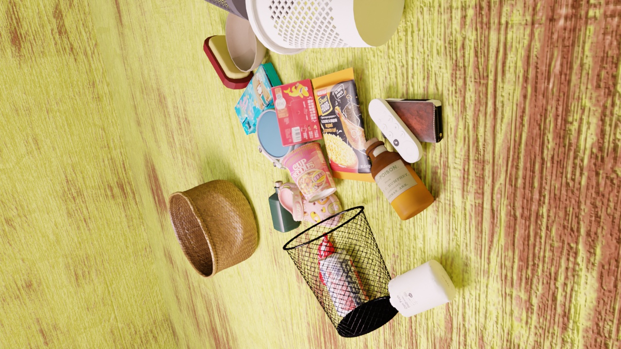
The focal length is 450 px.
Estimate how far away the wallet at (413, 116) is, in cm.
76.2
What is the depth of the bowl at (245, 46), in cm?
108.4
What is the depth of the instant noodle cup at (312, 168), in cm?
98.1
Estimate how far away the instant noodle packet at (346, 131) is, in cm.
90.3
